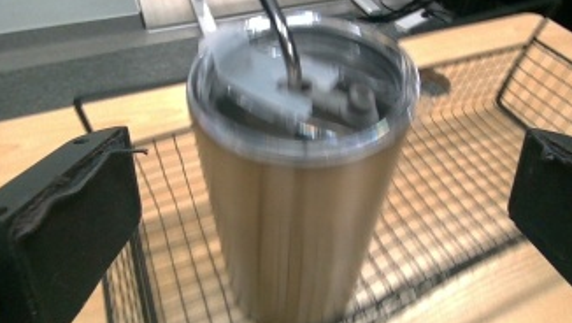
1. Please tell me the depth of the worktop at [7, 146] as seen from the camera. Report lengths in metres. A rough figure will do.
0.34 m
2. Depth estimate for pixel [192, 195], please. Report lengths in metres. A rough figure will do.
0.30 m
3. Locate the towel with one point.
not visible
